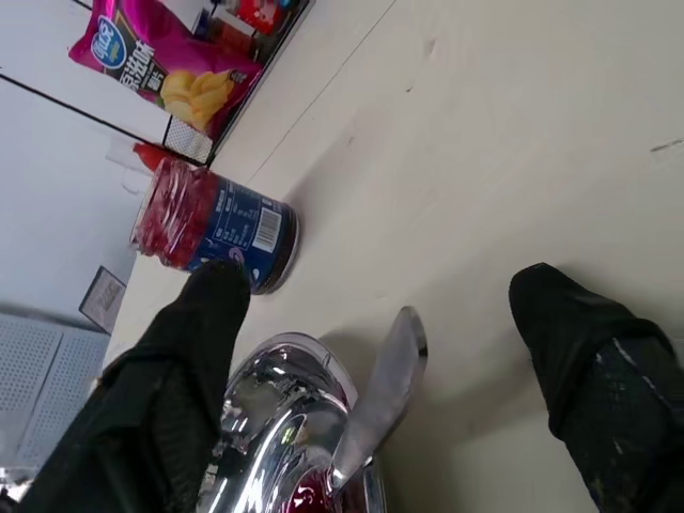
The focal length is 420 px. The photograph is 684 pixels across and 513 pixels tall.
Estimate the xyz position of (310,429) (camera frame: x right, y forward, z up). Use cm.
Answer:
(-0.9, 15.3, -6.2)

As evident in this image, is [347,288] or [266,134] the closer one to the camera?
[347,288]

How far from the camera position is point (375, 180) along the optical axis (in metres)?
0.20

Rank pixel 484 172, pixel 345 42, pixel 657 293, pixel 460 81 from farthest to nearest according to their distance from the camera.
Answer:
pixel 345 42 → pixel 460 81 → pixel 484 172 → pixel 657 293

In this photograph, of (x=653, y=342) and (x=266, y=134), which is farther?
(x=266, y=134)

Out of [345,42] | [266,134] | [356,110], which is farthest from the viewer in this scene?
[266,134]

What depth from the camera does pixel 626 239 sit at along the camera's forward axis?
9.6 centimetres

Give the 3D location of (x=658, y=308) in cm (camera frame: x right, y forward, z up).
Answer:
(6.6, 8.5, -1.0)

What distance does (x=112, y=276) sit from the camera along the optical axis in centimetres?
113.4

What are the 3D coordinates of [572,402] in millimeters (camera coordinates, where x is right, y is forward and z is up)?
(42, 75, -26)

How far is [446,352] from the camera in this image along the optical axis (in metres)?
0.13

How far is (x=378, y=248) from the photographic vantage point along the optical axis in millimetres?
177

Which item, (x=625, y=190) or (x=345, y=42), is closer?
(x=625, y=190)

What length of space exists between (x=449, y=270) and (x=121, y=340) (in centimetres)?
71.7

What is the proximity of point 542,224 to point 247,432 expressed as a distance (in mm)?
143

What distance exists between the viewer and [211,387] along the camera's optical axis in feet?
0.25

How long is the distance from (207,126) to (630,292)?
538 millimetres

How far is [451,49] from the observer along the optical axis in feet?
0.61

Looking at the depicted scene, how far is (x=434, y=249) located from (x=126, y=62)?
47.2 centimetres

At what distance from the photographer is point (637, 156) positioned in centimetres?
10.1

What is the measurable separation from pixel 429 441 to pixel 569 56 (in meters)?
0.12

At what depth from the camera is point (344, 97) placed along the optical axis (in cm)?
27.0

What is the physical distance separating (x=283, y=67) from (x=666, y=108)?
0.39 m
